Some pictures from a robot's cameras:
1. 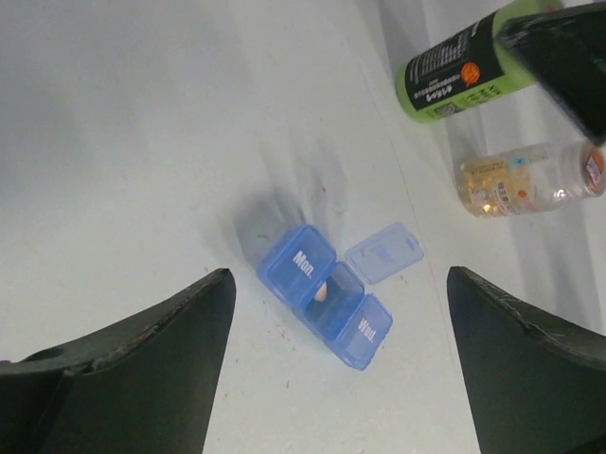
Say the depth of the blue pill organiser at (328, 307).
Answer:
Around 9.2 inches.
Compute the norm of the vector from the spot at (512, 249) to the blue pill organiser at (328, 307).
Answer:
About 8.5 inches.
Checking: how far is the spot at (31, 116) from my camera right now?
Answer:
About 7.1 inches.
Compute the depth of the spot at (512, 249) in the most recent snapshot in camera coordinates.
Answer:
I'd say 14.0 inches.
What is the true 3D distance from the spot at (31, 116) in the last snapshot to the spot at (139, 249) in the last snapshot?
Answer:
Approximately 2.7 inches.
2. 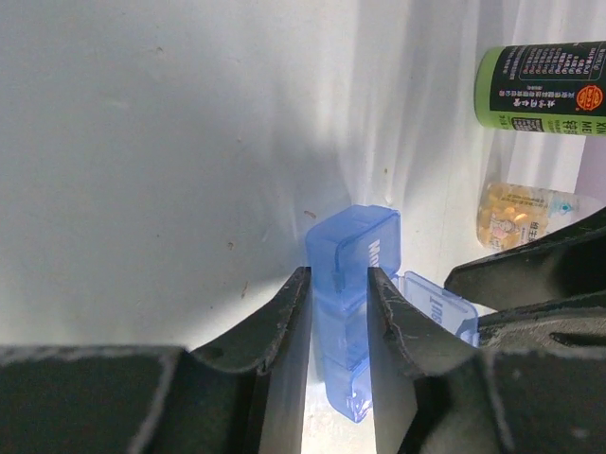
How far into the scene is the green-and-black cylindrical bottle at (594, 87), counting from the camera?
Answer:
7.5 inches.
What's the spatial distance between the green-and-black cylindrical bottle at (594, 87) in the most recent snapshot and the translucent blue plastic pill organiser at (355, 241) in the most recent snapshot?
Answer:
Somewhere around 6.2 inches.
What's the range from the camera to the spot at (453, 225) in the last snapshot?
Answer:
I'd say 10.0 inches.
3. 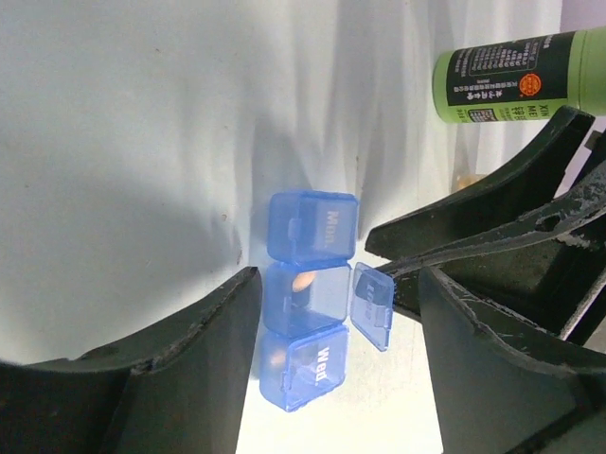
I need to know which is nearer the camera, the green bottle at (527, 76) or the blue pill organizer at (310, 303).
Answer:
Should be the blue pill organizer.
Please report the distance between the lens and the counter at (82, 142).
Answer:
Estimated at 4.6 inches.
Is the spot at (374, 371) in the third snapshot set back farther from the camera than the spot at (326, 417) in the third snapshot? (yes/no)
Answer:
yes
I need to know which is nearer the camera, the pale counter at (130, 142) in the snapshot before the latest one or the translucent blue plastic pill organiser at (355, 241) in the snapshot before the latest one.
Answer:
The pale counter is closer to the camera.
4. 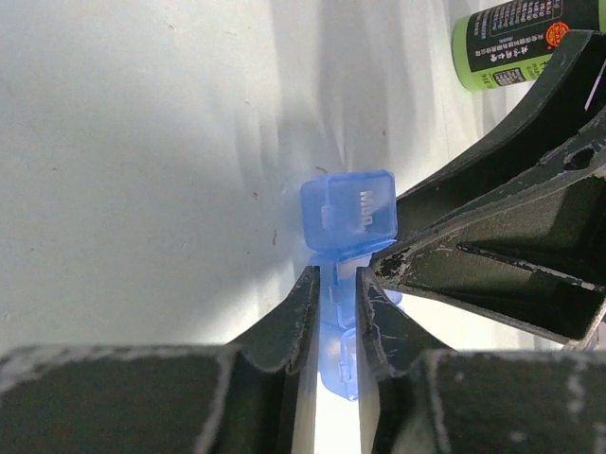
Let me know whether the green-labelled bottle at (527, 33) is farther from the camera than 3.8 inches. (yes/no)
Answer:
yes
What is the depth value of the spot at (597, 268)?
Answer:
Depth: 5.0 inches.
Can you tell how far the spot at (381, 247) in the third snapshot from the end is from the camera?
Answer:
Maybe 6.0 inches.
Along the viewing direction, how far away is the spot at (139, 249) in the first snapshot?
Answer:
About 7.8 inches from the camera.
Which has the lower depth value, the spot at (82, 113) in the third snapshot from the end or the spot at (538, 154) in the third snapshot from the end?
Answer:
The spot at (82, 113) in the third snapshot from the end.
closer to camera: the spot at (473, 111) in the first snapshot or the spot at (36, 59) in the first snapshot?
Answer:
The closer one is the spot at (36, 59) in the first snapshot.
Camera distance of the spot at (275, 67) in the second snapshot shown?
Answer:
The depth is 5.0 inches.
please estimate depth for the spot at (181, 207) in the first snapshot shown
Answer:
Roughly 8.2 inches from the viewpoint.
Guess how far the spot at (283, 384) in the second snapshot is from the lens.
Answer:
Its depth is about 2.8 inches.
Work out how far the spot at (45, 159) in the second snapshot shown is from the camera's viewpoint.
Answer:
It's roughly 3.6 inches from the lens.
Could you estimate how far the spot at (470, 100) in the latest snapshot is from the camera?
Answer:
I'd say 10.8 inches.
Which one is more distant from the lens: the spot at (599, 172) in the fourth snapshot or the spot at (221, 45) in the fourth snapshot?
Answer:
That's the spot at (221, 45) in the fourth snapshot.
